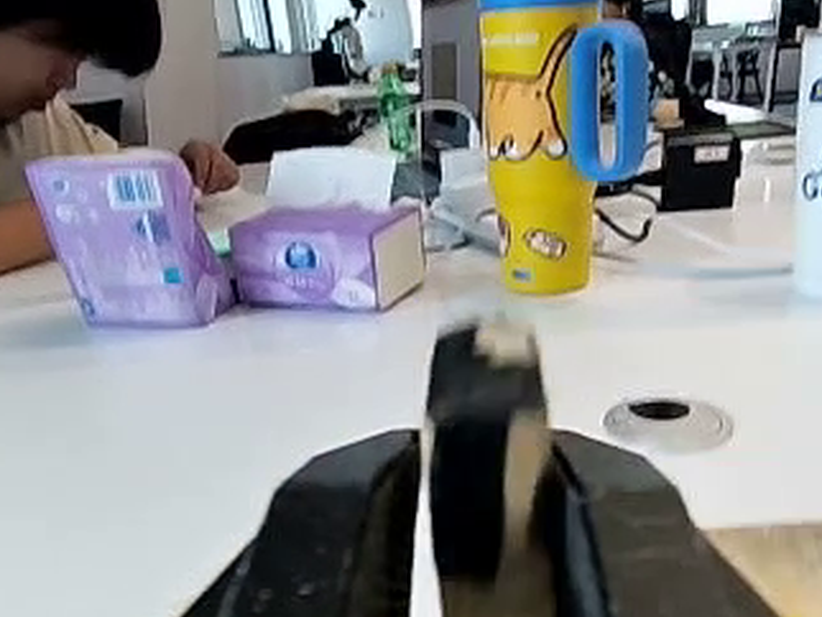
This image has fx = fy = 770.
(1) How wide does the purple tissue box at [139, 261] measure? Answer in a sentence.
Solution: I'd put it at 3.9 in.
